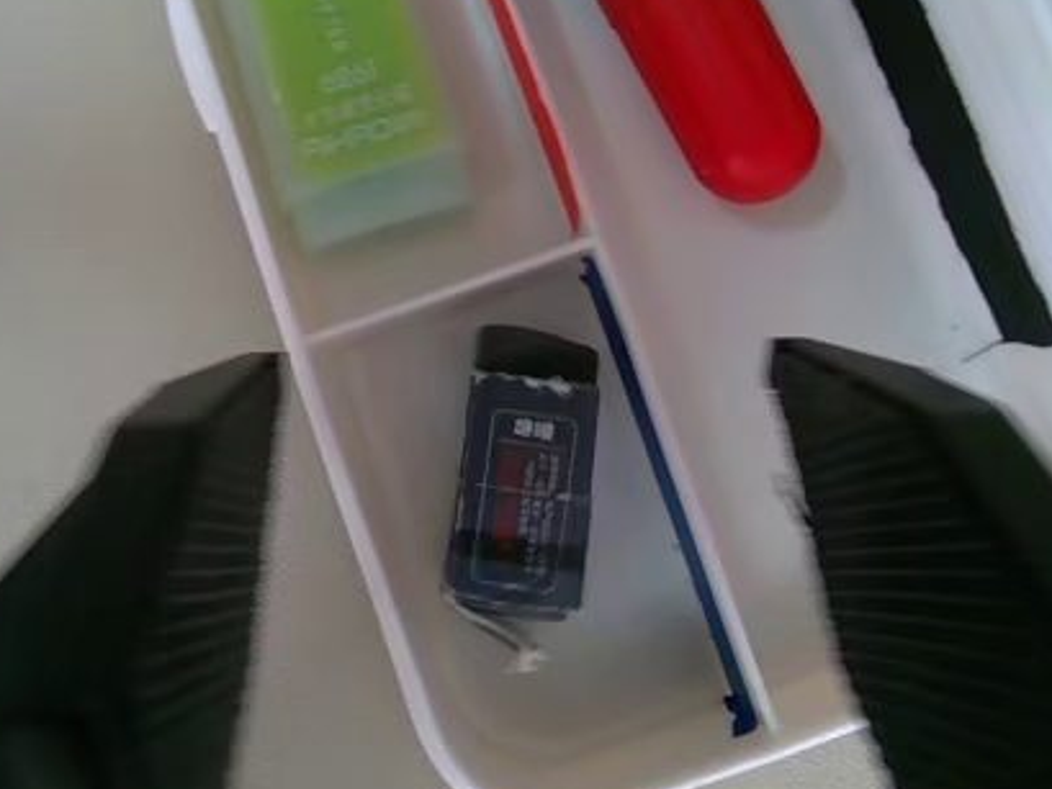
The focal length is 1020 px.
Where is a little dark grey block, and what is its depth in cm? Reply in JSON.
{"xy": [520, 505], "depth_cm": 12.7}
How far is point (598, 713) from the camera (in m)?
0.12
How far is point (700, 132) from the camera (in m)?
0.13
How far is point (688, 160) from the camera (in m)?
0.14
